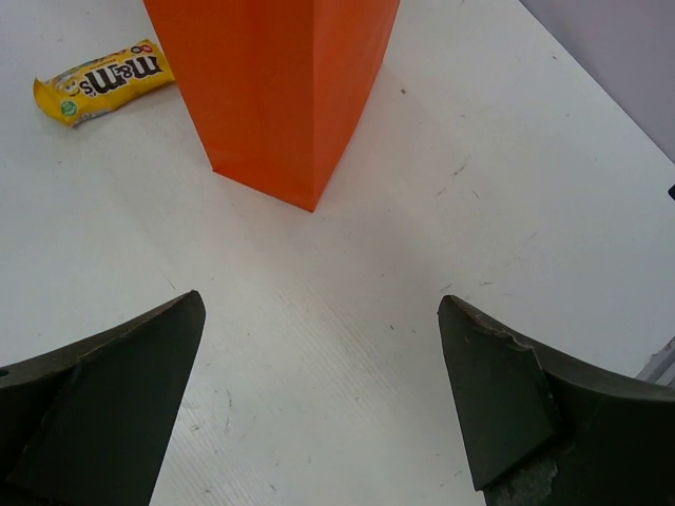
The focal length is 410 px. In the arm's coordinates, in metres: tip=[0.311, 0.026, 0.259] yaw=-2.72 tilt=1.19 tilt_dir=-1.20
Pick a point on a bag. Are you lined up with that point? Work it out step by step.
Bag: at (275, 74)
Spot straight below the gripper: (294, 353)
Error right in the picture: about -0.024 m
Error up in the picture: about 0.150 m
Picture right, in the arm's axes = (cos(yaw), sin(yaw)) = (cos(-2.72), sin(-2.72)) = (-0.912, -0.409)
Picture up, in the arm's axes = (-sin(yaw), cos(yaw)) = (0.409, -0.912)
Move = error right * picture right + error up * picture up = -0.024 * (-0.912, -0.409) + 0.150 * (0.409, -0.912) = (0.083, -0.127) m
New position = tip + move = (0.311, 0.026) + (0.083, -0.127) = (0.394, -0.101) m
Length of the move = sqrt(0.083^2 + (-0.127)^2) = 0.152 m
Lined up (within 0.02 m)? 0.152 >= 0.02, so no
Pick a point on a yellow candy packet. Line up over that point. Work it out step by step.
Yellow candy packet: at (97, 86)
Spot straight below the gripper: (294, 353)
Error right in the picture: about -0.205 m
Error up in the picture: about 0.252 m
Picture right, in the arm's axes = (cos(yaw), sin(yaw)) = (cos(-2.72), sin(-2.72)) = (-0.912, -0.409)
Picture up, in the arm's axes = (-sin(yaw), cos(yaw)) = (0.409, -0.912)
Move = error right * picture right + error up * picture up = -0.205 * (-0.912, -0.409) + 0.252 * (0.409, -0.912) = (0.290, -0.146) m
New position = tip + move = (0.311, 0.026) + (0.290, -0.146) = (0.601, -0.120) m
Length of the move = sqrt(0.290^2 + (-0.146)^2) = 0.325 m
Lined up already (within 0.02 m)? 0.325 >= 0.02, so no
